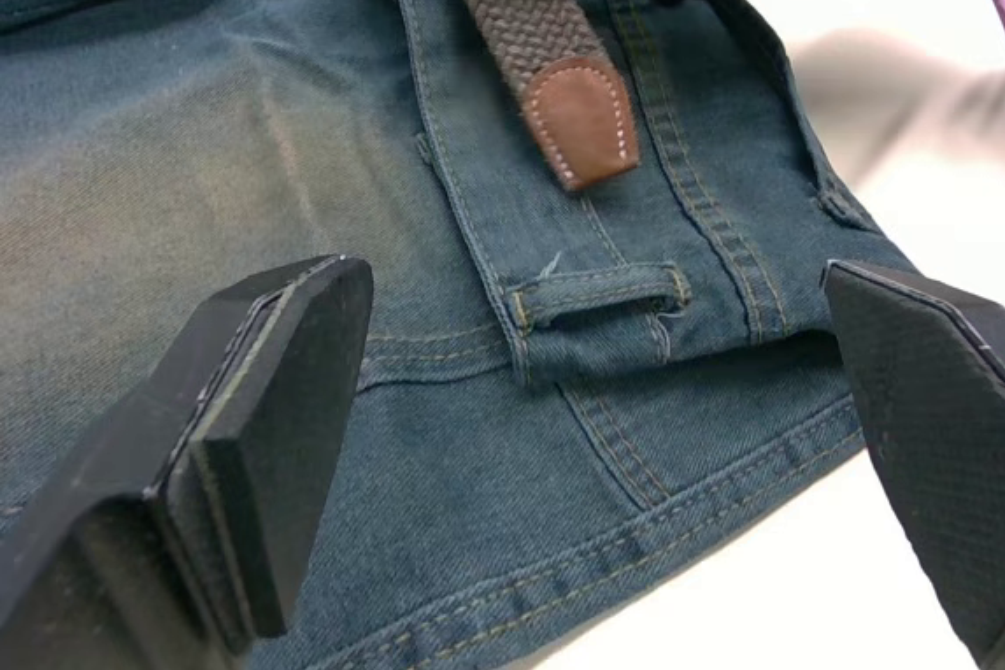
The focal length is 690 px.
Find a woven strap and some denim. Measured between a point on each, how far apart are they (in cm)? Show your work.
Woven strap: at (558, 72), depth ≈ 21.4 cm
Denim: at (251, 81), depth ≈ 23.6 cm
Offset in the image plane ≈ 10.5 cm
Depth offset = 23.6 − 21.4 = 2.2 cm
Straight-line distance = √(offset in the image plane² + depth offset²) = √(10.5² + 2.2²) = 10.7 cm
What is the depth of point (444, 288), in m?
0.197
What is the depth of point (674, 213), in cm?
21.8
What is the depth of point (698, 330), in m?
0.190
